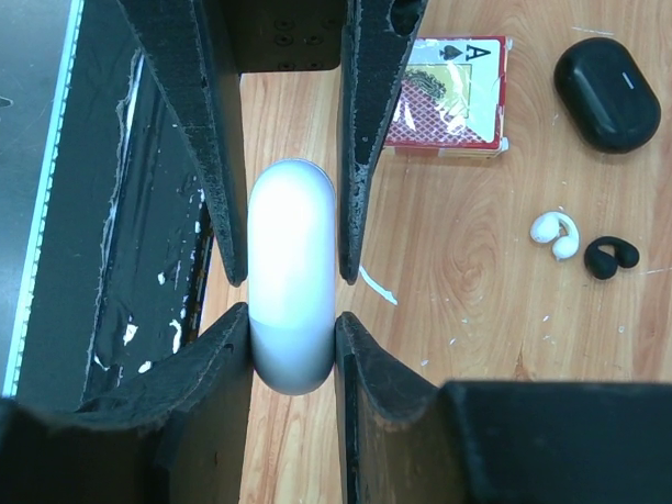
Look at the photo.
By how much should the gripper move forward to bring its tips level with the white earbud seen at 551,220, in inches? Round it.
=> 4 inches.
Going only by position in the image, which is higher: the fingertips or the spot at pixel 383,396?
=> The fingertips.
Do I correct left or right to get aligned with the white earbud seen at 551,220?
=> Right.
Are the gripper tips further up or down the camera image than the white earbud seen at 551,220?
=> Down.
